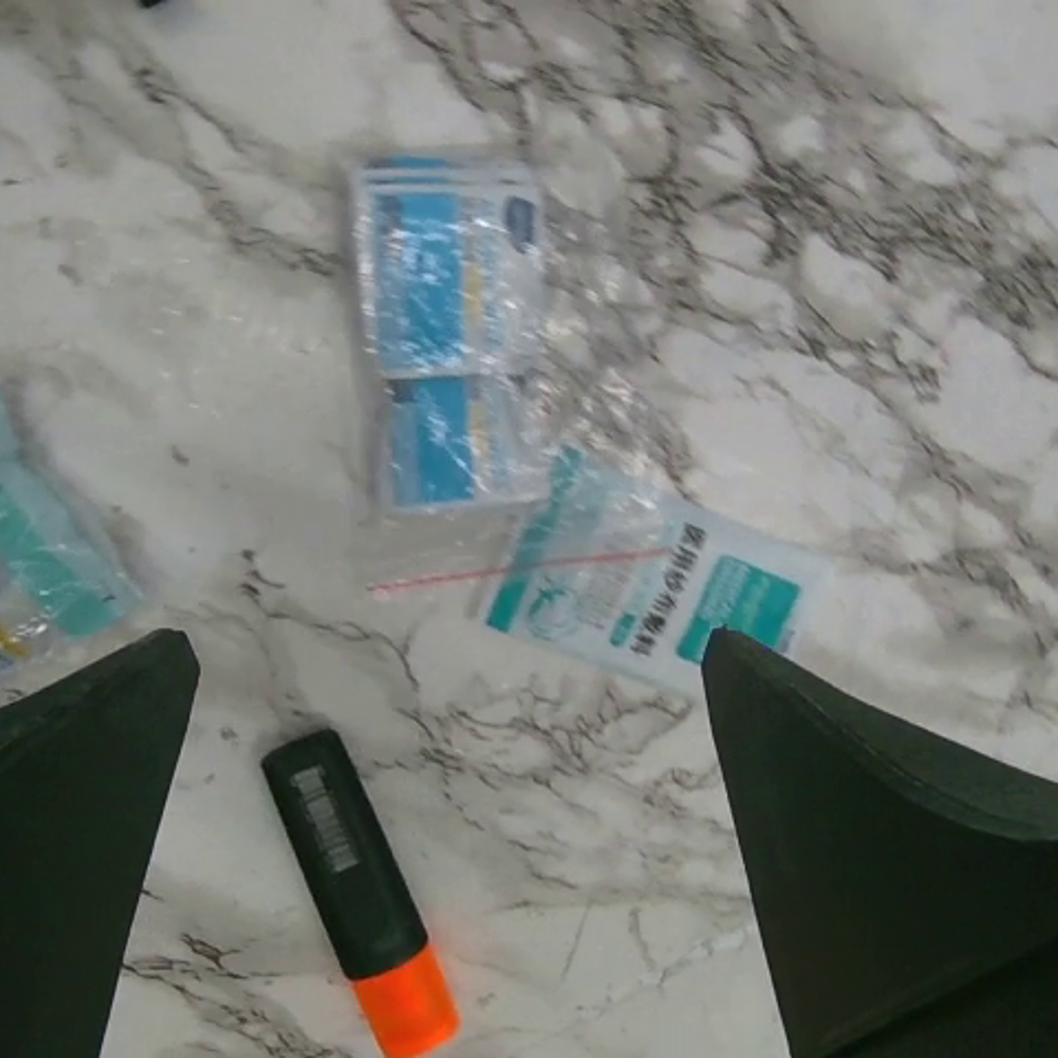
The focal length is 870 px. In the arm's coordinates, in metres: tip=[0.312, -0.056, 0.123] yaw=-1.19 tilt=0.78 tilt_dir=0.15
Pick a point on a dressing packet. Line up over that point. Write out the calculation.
Dressing packet: pixel (624, 574)
Going straight down, the gripper lands at: (384, 561)
Error right in the image ≈ 0.073 m
Error up in the image ≈ -0.006 m
Image right, in the arm's axes = (cos(yaw), sin(yaw)) = (cos(-1.19), sin(-1.19)) = (0.372, -0.928)
Image up, in the arm's axes = (-sin(yaw), cos(yaw)) = (0.928, 0.372)
Move = error right × image right + error up × image up = 0.073 × (0.372, -0.928) + (-0.006) × (0.928, 0.372) = (0.022, -0.070) m
Goal = tip + move = (0.312, -0.056) + (0.022, -0.070) = (0.334, -0.126) m
Distance to move = √(0.022² + (-0.070)²) = 0.073 m
Lined up before moving (within 0.02 m)? 0.073 ≥ 0.02, so no
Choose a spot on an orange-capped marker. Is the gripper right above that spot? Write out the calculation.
Orange-capped marker: pixel (360, 893)
Going straight down, the gripper lands at: (384, 561)
Error right in the image ≈ -0.010 m
Error up in the image ≈ -0.097 m
Image right, in the arm's axes = (cos(yaw), sin(yaw)) = (cos(-1.19), sin(-1.19)) = (0.372, -0.928)
Image up, in the arm's axes = (-sin(yaw), cos(yaw)) = (0.928, 0.372)
Move = error right × image right + error up × image up = -0.010 × (0.372, -0.928) + (-0.097) × (0.928, 0.372) = (-0.094, -0.027) m
Goal = tip + move = (0.312, -0.056) + (-0.094, -0.027) = (0.218, -0.083) m
Distance to move = √((-0.094)² + (-0.027)²) = 0.098 m
Lined up (within 0.02 m)? 0.098 ≥ 0.02, so no
